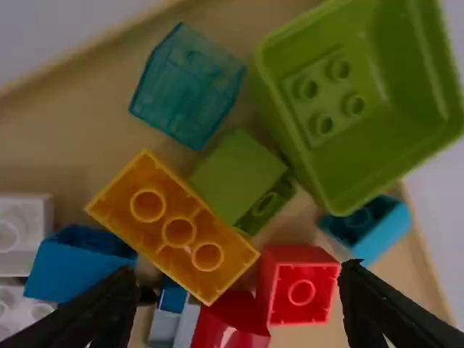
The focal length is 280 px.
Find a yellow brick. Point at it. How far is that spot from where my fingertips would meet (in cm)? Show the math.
Where the fingertips would meet: pixel (239, 279), depth ≈ 9.5 cm
Yellow brick: pixel (174, 226), depth ≈ 11.8 cm
Ahead = object depth - fingertip depth = 11.8 - 9.5 = 2.3 cm
Right of the fingertips ≈ -2.7 cm
Down from the fingertips ≈ -1.4 cm
Distance = √(ahead² + right² + down²) = √(2.3² + (-2.7)² + (-1.4)²) = 3.8 cm
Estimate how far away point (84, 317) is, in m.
0.063
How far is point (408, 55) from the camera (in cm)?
10.6
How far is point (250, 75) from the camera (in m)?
0.099
